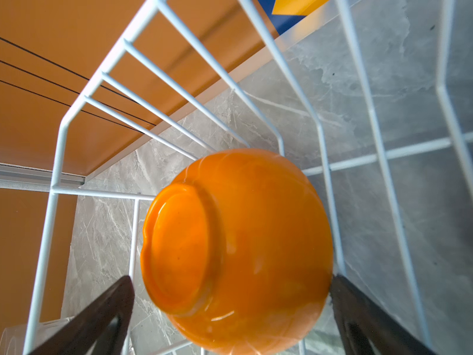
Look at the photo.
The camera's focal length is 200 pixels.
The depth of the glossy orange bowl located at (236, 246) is 7.8 cm.
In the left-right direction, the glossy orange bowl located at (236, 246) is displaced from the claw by 0.3 cm to the right.
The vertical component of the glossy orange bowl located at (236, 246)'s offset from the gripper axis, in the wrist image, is 2.8 cm up.
